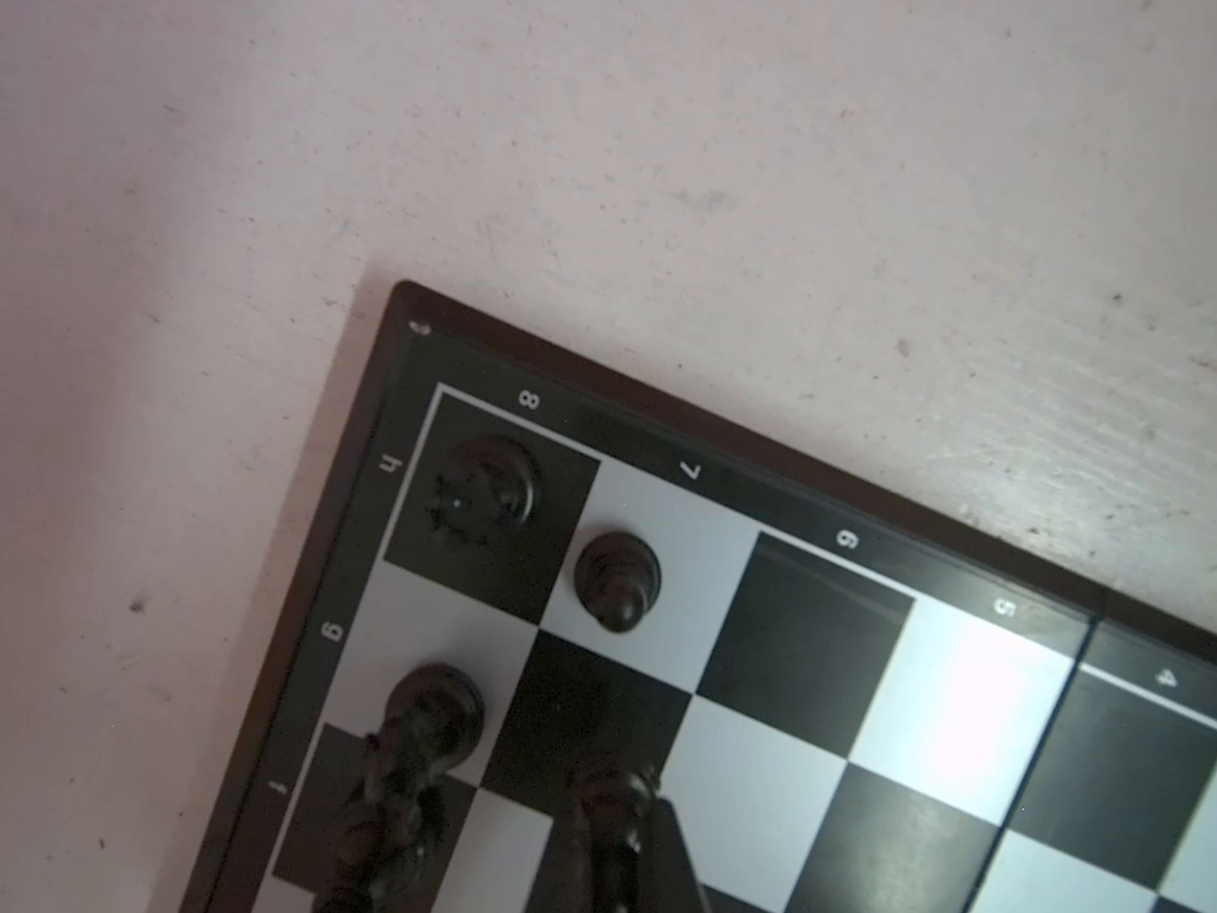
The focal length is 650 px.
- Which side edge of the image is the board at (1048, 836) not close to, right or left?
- Left
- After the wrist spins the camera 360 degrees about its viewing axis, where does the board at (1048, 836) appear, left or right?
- Right
